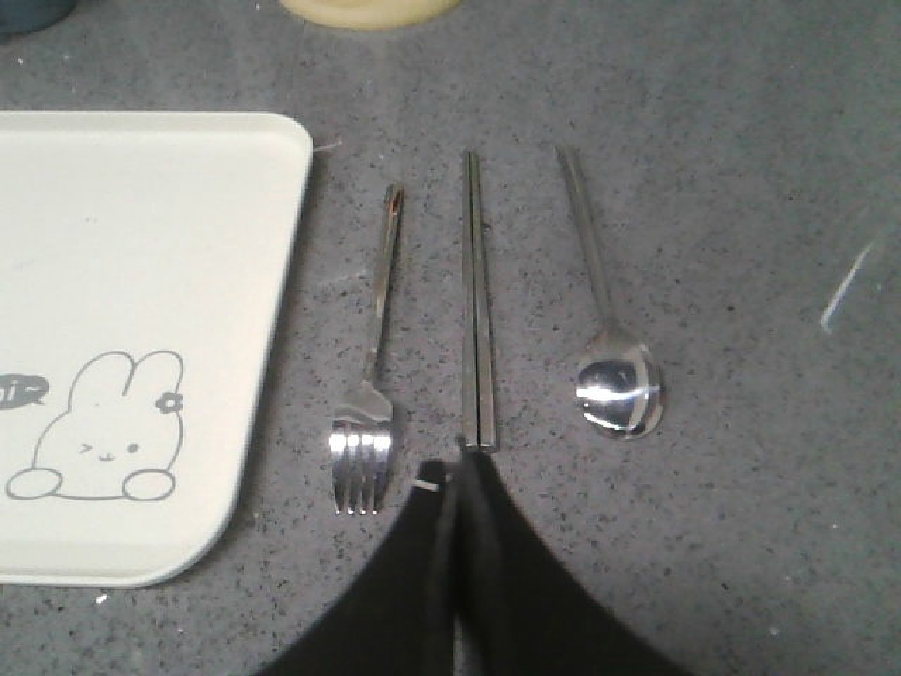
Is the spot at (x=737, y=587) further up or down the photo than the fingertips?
down
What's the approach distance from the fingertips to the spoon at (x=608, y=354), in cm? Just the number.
18.9
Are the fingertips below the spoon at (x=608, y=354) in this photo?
yes
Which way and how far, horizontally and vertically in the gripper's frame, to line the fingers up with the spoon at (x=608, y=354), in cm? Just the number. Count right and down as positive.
6.8, 5.2
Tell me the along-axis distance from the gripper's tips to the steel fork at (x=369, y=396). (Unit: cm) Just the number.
17.2
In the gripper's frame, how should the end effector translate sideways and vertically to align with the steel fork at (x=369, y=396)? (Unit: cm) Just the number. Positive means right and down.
-3.8, 6.5
